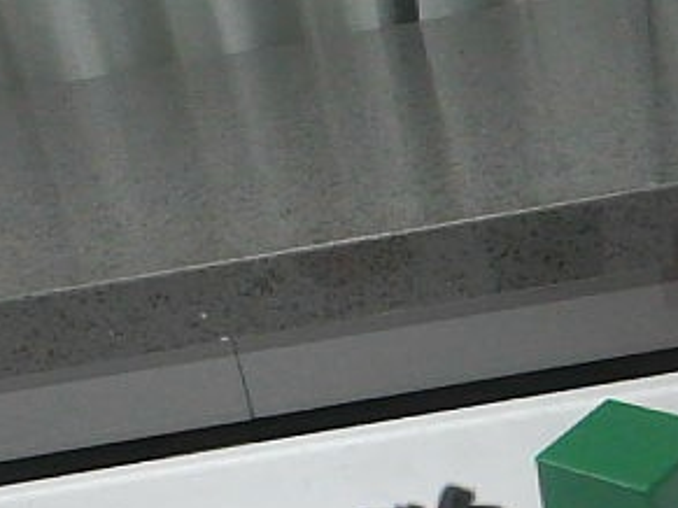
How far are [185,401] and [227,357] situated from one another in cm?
3.3

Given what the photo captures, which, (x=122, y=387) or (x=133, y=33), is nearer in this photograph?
(x=122, y=387)

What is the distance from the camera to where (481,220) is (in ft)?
1.684

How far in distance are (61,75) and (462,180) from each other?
2.046 feet

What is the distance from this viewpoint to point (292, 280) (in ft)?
1.727

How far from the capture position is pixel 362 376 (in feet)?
1.819

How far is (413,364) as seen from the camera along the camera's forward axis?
1.807 ft

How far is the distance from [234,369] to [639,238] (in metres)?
0.200

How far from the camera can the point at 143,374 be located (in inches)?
21.78

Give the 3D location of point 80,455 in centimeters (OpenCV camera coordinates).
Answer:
(-12.7, 9.9, 57.2)

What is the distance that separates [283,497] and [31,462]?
0.144 meters

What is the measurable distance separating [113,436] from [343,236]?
15.5 cm

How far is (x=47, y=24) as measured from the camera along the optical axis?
1.084 metres

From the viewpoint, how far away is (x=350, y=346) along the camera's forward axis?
1.792ft

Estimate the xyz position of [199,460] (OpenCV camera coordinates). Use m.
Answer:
(-0.067, 0.099, 0.552)

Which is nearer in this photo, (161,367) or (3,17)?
(161,367)

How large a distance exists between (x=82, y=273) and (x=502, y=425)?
20.7 cm

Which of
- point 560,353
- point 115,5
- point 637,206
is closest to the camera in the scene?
point 637,206

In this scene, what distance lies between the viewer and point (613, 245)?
0.518 meters

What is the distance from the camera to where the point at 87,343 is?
541mm

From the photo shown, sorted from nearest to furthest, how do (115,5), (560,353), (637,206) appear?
(637,206) → (560,353) → (115,5)

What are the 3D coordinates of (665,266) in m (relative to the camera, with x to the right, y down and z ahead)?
(0.151, 0.006, 0.523)

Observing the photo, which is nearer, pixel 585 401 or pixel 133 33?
pixel 585 401
